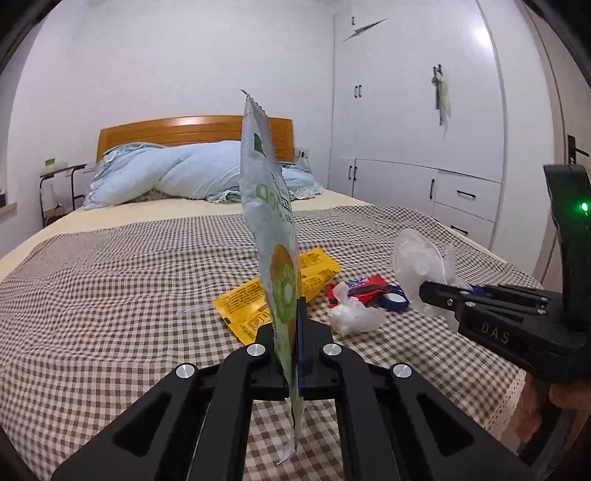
How much is the distance from the spot at pixel (390, 143) to the spot at pixel (260, 78)? Report lengths in meters. Return JSON.
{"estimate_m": 1.31}

The spot at pixel (286, 271) and the spot at pixel (291, 181): how much farther off is the second one? Report lengths in meters. Return JSON.
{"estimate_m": 1.02}

Can you tell me which is farther away, the spot at pixel (390, 143) or the spot at pixel (260, 78)? Return JSON.
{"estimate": "spot at pixel (260, 78)"}

Say which is more distant from the camera: the spot at pixel (427, 208) or the spot at pixel (343, 131). Return JSON.
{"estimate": "spot at pixel (343, 131)"}

How far from the spot at pixel (427, 208) is the spot at pixel (104, 238)? Report lengths in meters. Return JSON.
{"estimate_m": 1.59}

If I drew a straight line from the spot at pixel (343, 131) to the spot at pixel (291, 181), how long would it be? Report lengths in meters. Return JSON.
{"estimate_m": 1.20}

What's the z-distance of the spot at pixel (104, 238) from the camera? Report lengths in meters. Return JSON.
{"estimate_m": 0.52}

